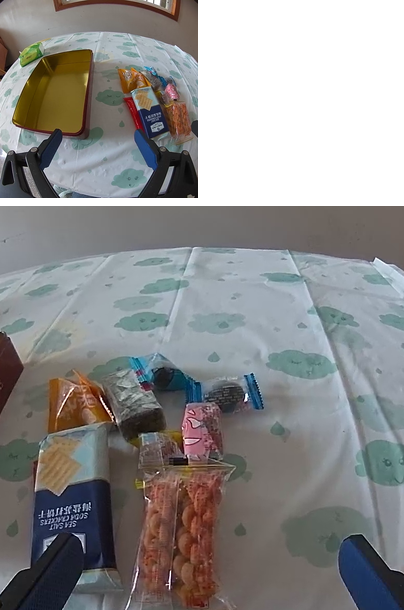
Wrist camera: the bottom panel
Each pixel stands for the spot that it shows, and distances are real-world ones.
Let me check the distance from point x=180, y=285 to point x=364, y=283. 300 millimetres.
Estimate how far from the lens the white cloud-print cloth @ x=390, y=415 is. 256 millimetres.
Give the 3D distance separating the pink sweet @ x=203, y=426 and point x=259, y=218. 1104 millimetres.
Which sits in front relative to the camera, the pink sweet @ x=203, y=426 or the blue soda cracker pack @ x=71, y=498? The blue soda cracker pack.
distance from camera to the orange packet @ x=71, y=405? 249 millimetres.
What depth does the camera see point x=180, y=285 at? 437 millimetres.
which is deeper point x=259, y=218 or point x=376, y=364 Point x=259, y=218.
please estimate depth for point x=364, y=283 453 millimetres.
